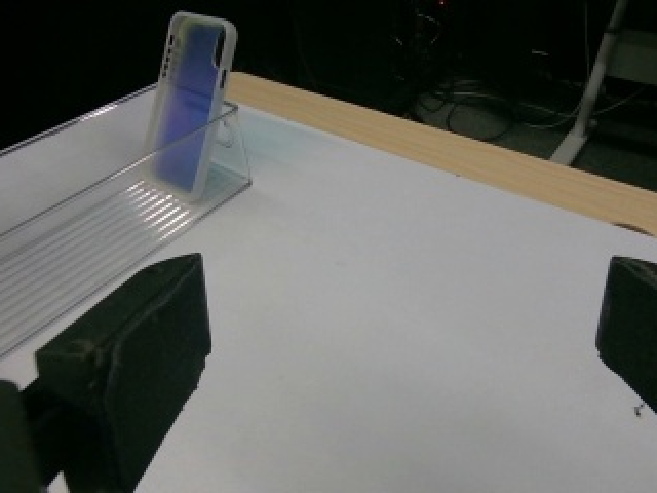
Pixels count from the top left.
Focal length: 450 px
Quick one: depth of the case at (189, 97) in metres? If it isn't there, say "none".
Answer: 0.378
please estimate depth for the spot at (471, 85)
Measure in metres.
Answer: 1.892
